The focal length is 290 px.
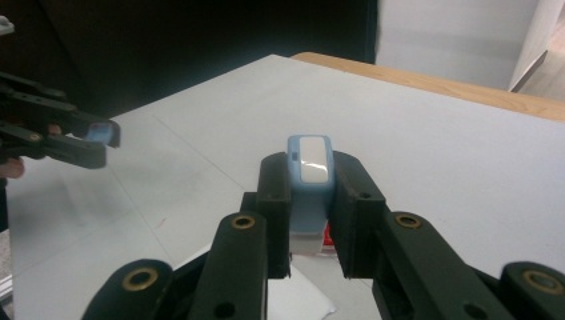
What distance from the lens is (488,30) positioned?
1.322 metres

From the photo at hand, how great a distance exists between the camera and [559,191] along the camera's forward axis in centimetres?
24.2

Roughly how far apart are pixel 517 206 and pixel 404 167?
94mm

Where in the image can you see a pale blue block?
[309, 175]

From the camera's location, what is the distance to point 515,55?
1318mm

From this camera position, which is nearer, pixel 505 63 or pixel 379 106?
pixel 379 106

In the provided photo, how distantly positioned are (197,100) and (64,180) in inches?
8.75

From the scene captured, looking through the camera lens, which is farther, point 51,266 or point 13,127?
point 51,266

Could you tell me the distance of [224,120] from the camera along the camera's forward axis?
0.419m

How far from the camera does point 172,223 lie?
0.270 m

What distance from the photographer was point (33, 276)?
0.241 metres

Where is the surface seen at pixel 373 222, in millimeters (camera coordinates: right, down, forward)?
(23, 16, 72)

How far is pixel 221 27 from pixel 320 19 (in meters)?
0.479

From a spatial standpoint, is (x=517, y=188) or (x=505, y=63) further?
(x=505, y=63)

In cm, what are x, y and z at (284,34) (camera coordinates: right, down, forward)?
(1.0, -51.1, 117.7)

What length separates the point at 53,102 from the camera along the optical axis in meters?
0.251

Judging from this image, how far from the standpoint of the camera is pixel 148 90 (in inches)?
40.33

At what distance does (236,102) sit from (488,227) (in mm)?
363
